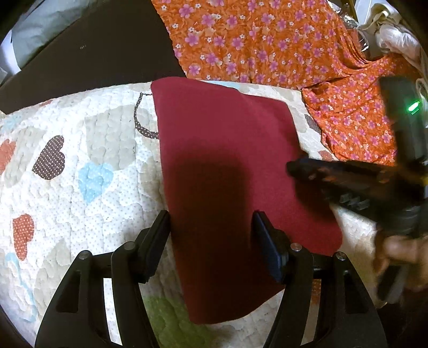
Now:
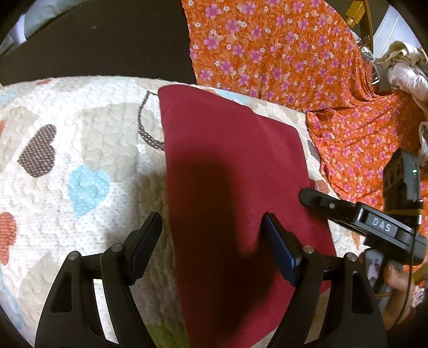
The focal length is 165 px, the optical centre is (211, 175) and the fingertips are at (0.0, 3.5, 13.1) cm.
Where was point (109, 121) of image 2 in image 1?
[109, 123]
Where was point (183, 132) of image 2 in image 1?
[175, 123]
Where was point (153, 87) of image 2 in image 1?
[145, 88]
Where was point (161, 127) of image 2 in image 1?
[155, 120]
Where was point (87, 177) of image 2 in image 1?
[93, 171]
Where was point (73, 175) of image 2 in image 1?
[81, 171]
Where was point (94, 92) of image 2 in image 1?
[93, 102]
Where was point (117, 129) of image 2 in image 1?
[116, 128]
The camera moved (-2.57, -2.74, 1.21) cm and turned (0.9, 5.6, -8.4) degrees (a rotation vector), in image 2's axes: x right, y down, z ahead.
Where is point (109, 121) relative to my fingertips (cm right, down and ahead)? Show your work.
Same point in image 1: (109, 123)
Lens distortion: too large to triangulate
Depth: about 17.9 cm
Right of the camera: about -13.6 cm
Down from the camera: about -7.2 cm
Offset = (right, down, depth) - fingertips = (-13.6, -7.2, 17.9) - (0.0, 3.5, 13.1) = (-13.6, -10.7, 4.8) cm
Is that point where the fingertips would close? no
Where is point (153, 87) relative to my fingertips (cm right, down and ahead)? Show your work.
Same point in image 1: (145, 88)
Lens distortion: significant, but it mostly cancels in the depth
Without the rotation = (145, 88) rotated by (-0.9, -5.6, 8.4) degrees = (140, 78)
Parallax in x = 140 - 153 = -13 px
Pixels from centre = 140 - 211 = -71 px
Depth = (focal length * move right - pixels from centre * move ahead) / parallax = (165 * (-2.57) - (-71) * 1.21) / (-13) = (-424.05 - (-85.91)) / (-13) = -338.14 / (-13) = 26.0 cm
Right of the camera: about -10.9 cm
Down from the camera: about -16.4 cm
Offset = (right, down, depth) - fingertips = (-10.9, -16.4, 26.0) - (0.0, 3.5, 13.1) = (-10.9, -19.9, 12.9) cm
Is that point where the fingertips would close? no
